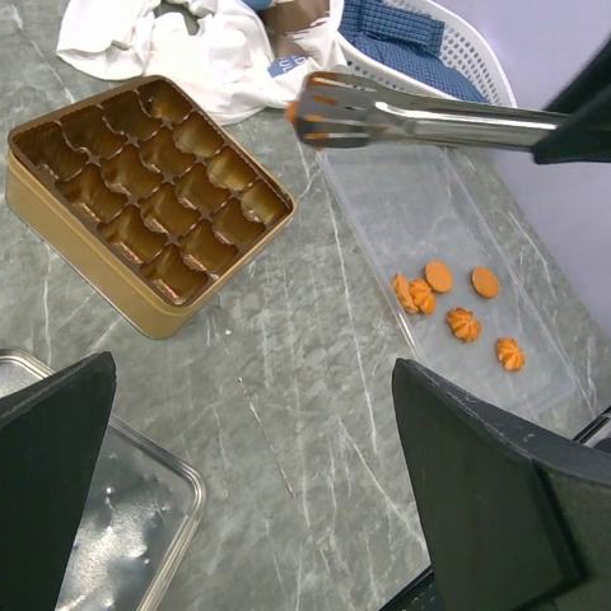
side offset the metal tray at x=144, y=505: left: 8.3cm
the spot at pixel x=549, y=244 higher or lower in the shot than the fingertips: higher
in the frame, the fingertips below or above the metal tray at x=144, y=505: above
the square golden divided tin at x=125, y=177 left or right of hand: left
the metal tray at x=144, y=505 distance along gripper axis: 3.2cm
